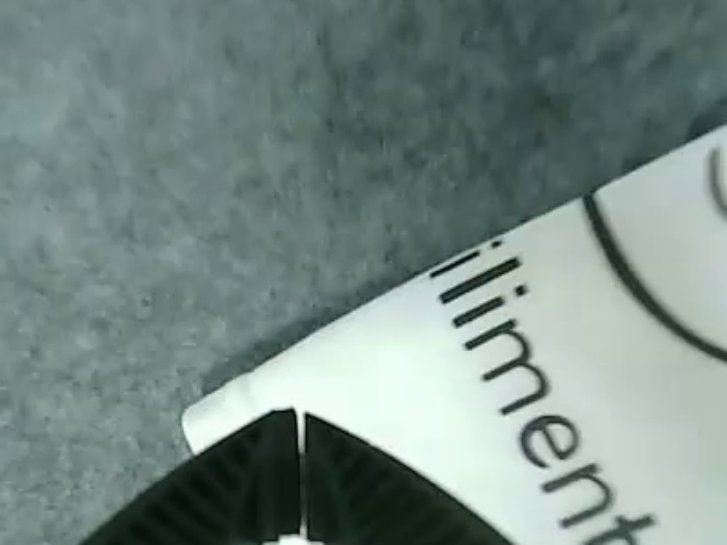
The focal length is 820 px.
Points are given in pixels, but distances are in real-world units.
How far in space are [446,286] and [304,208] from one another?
0.04 meters

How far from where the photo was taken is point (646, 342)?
0.18m

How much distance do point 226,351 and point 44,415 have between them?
2.01 inches

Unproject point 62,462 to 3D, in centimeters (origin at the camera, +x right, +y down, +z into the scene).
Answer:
(-7.6, 4.8, 20.5)

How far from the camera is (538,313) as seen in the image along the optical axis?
18.4 cm

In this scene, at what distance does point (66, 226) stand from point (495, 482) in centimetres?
12.0

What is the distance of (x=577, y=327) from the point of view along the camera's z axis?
0.18m

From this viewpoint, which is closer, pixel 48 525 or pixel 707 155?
pixel 707 155

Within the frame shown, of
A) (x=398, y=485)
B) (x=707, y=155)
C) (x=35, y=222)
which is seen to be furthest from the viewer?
(x=35, y=222)

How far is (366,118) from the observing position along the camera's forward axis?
0.19 metres

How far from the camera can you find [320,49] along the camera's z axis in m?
0.19

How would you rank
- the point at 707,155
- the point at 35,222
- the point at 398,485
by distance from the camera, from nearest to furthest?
the point at 398,485 → the point at 707,155 → the point at 35,222

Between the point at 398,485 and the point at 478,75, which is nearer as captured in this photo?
the point at 398,485

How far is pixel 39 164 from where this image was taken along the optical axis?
0.20m

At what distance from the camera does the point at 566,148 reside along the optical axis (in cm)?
18.2

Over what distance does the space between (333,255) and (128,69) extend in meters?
0.07

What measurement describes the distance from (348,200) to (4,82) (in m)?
0.09

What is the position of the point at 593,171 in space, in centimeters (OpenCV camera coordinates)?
(5.0, -2.2, 18.1)

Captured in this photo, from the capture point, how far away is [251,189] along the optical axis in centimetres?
19.4

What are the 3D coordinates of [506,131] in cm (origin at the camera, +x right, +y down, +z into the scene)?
(3.2, -3.1, 18.4)

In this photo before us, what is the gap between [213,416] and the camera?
0.20m

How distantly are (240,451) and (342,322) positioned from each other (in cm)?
7.6
